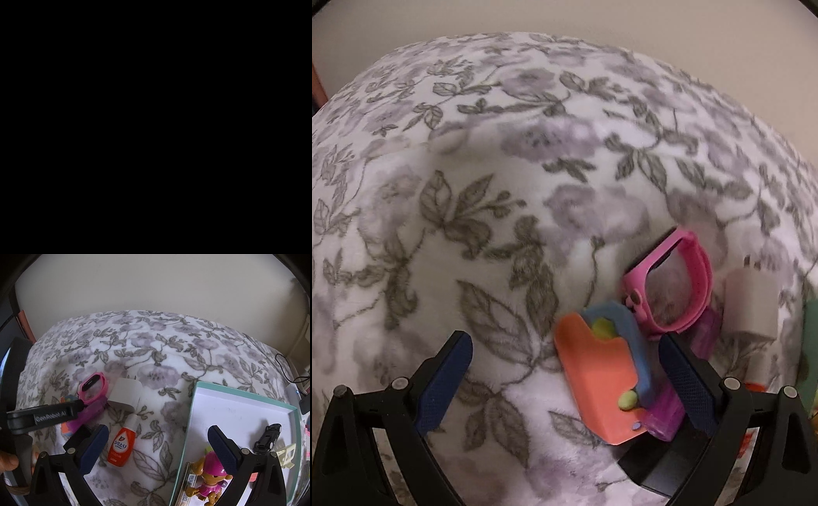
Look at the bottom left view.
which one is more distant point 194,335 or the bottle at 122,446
point 194,335

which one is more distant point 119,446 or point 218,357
point 218,357

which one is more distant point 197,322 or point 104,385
point 197,322

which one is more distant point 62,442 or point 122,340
point 122,340

